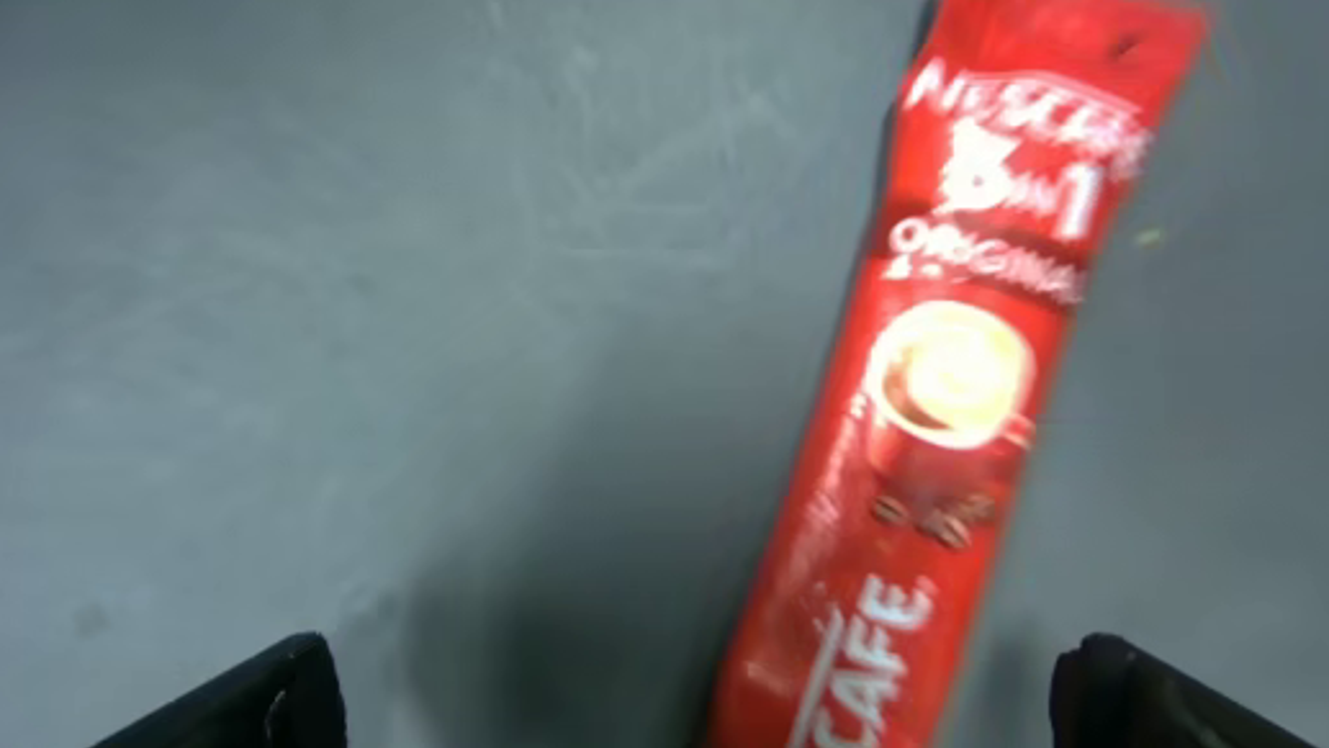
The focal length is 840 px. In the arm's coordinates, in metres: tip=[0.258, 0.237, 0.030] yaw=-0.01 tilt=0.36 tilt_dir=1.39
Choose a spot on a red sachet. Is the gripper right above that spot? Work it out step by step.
Red sachet: at (1047, 75)
Going straight down, the gripper lands at: (694, 629)
Gap right in the picture ≈ 0.040 m
Gap up in the picture ≈ 0.069 m
Picture right, in the arm's axes = (cos(yaw), sin(yaw)) = (cos(-0.01), sin(-0.01)) = (1.000, -0.010)
Picture up, in the arm's axes = (-sin(yaw), cos(yaw)) = (0.010, 1.000)
Move = gap right × picture right + gap up × picture up = 0.040 × (1.000, -0.010) + 0.069 × (0.010, 1.000) = (0.041, 0.069) m
Goal = tip + move = (0.258, 0.237) + (0.041, 0.069) = (0.299, 0.306) m
Length of the move = √(0.041² + 0.069²) = 0.080 m
Lined up (within 0.02 m)? 0.080 ≥ 0.02, so no
